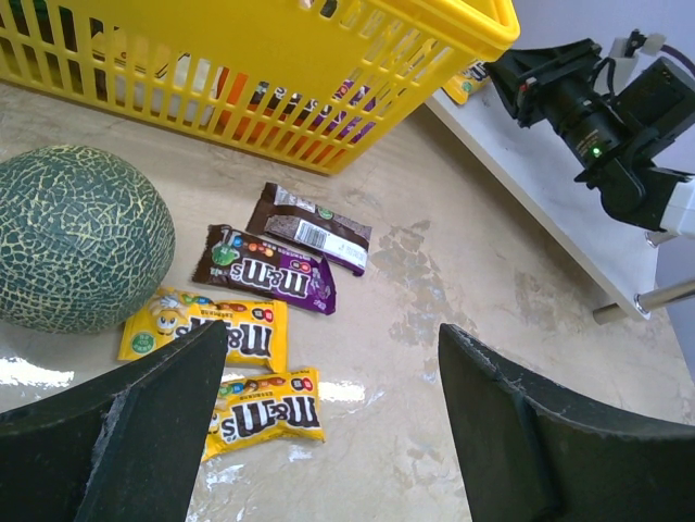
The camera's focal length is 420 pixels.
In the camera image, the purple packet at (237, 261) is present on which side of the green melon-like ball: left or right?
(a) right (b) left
a

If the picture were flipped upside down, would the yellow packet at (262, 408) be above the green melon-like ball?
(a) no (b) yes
b

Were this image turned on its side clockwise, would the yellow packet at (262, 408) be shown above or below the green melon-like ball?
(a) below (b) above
a

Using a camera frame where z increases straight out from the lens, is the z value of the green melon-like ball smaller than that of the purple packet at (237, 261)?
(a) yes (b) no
a

